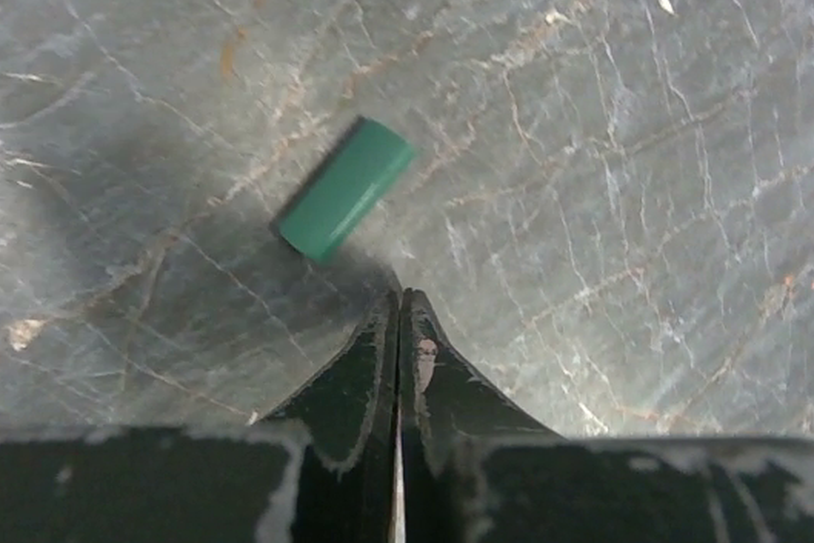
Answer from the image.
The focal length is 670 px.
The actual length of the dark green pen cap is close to 0.03 m.
